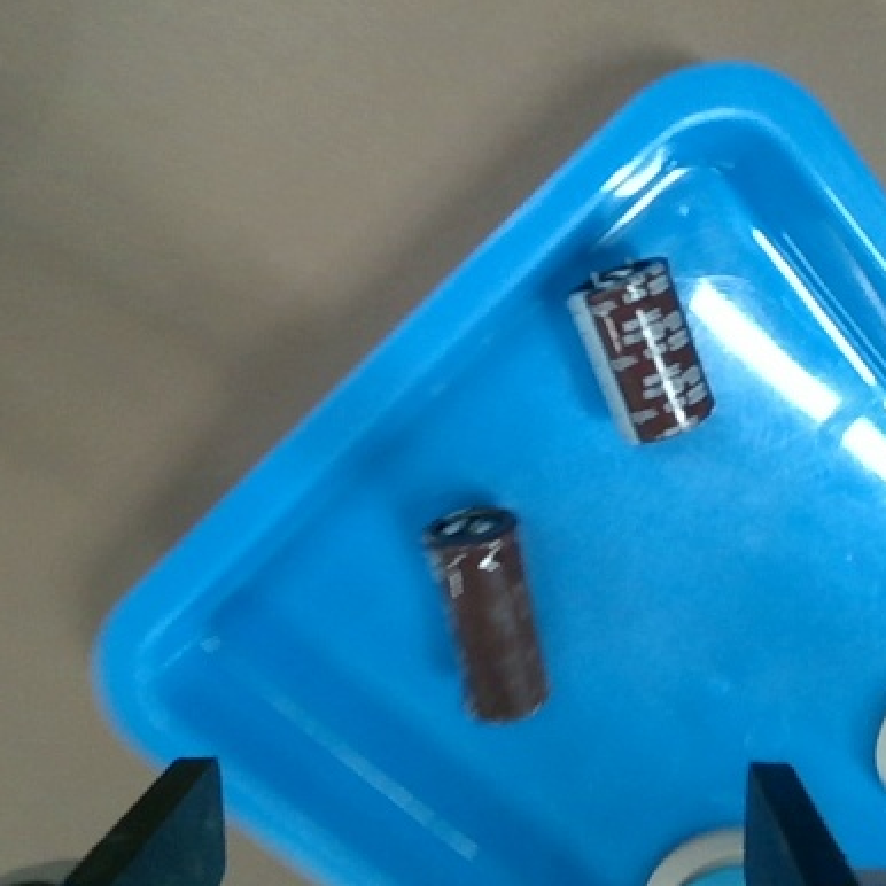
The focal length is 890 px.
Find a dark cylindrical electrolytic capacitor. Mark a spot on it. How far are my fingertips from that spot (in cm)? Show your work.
Where the fingertips would meet: at (484, 809), depth ≈ 16.4 cm
Dark cylindrical electrolytic capacitor: at (473, 549), depth ≈ 25.6 cm
Ahead = object depth - fingertip depth = 25.6 - 16.4 = 9.2 cm
Right of the fingertips ≈ -0.9 cm
Down from the fingertips ≈ -4.0 cm
Total distance = √(ahead² + right² + down²) = √(9.2² + (-0.9)² + (-4.0)²) = 10.1 cm
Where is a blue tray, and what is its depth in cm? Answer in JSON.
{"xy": [877, 515], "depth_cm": 29.7}
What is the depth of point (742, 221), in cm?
26.3
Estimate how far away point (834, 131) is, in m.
0.227
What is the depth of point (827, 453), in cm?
28.9
